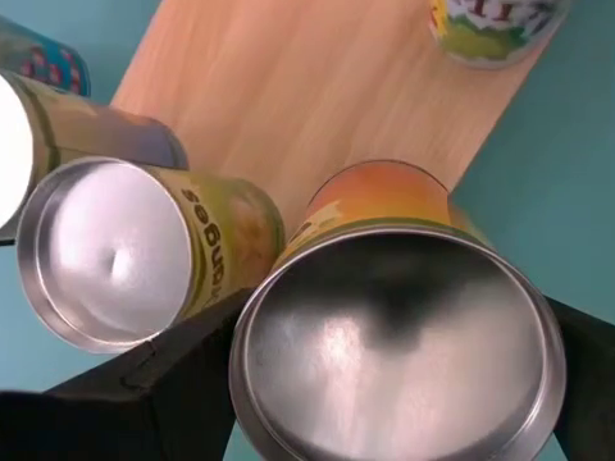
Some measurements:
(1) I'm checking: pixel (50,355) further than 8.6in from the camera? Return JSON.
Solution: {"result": true}
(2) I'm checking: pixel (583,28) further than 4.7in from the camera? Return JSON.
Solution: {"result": true}
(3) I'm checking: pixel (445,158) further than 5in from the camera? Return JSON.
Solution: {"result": true}
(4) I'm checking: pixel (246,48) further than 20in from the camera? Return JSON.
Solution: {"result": false}
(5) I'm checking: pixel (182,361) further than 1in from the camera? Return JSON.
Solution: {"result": true}
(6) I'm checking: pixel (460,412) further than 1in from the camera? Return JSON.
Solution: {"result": true}
